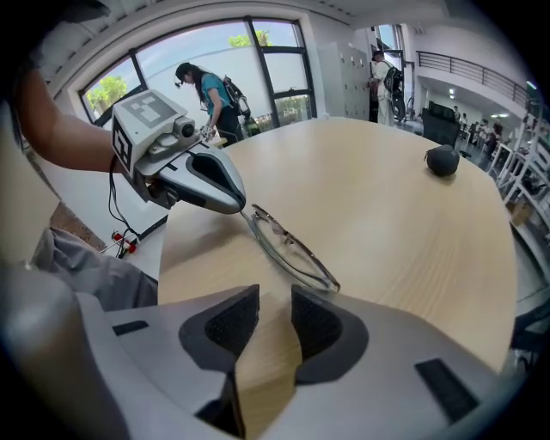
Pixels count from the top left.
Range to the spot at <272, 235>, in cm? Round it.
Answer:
17 centimetres
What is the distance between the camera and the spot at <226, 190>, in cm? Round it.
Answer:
16 centimetres
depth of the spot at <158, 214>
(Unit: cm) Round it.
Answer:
161 centimetres
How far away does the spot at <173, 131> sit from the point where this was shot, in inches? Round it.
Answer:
5 inches
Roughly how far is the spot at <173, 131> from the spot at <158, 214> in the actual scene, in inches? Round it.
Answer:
87 inches
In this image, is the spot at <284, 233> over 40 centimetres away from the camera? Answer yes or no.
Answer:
no
